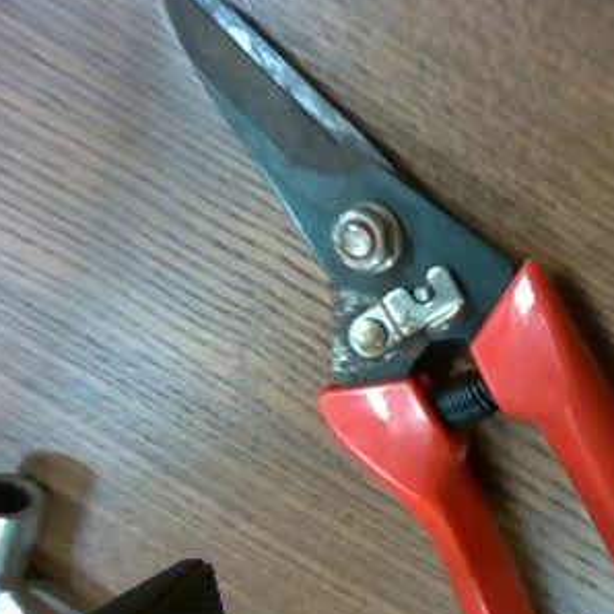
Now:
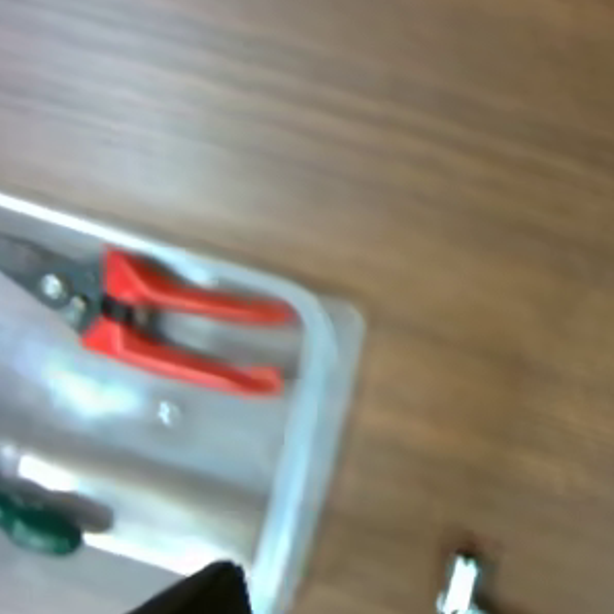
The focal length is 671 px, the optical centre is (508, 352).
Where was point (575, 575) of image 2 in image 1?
[238, 580]
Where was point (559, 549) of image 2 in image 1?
[209, 520]
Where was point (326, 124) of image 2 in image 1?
out of view
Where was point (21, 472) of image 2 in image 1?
out of view
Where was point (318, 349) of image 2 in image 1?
out of view
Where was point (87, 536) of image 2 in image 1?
out of view
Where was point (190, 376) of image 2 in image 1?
out of view
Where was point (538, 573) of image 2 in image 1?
[165, 557]
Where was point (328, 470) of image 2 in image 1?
out of view
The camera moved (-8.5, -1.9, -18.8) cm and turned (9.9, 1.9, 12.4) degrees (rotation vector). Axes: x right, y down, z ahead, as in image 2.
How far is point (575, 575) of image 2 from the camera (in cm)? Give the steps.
In image 1: (238, 580)
Lens distortion: small
With the camera's turn undone = (238, 580) rotated by (-9.9, -1.9, -12.4) degrees = (261, 785)
Disparity in x = 261 - 575 = -314 px
Pixels from centre = 261 - 508 = -247 px
Depth = (focal length * move right - pixels from centre * move ahead) / disparity = (671 * (-8.5) - (-247) * (-18.8)) / (-314) = (-5703.5 - 4643.6) / (-314) = -10347.1 / (-314) = 33.0 cm
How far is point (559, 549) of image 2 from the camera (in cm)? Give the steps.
In image 1: (209, 520)
Lens distortion: small
With the camera's turn undone = (209, 520) rotated by (-9.9, -1.9, -12.4) degrees = (220, 723)
Disparity in x = 220 - 559 = -339 px
Pixels from centre = 220 - 508 = -288 px
Depth = (focal length * move right - pixels from centre * move ahead) / disparity = (671 * (-8.5) - (-288) * (-18.8)) / (-339) = (-5703.5 - 5414.4) / (-339) = -11117.9 / (-339) = 32.8 cm
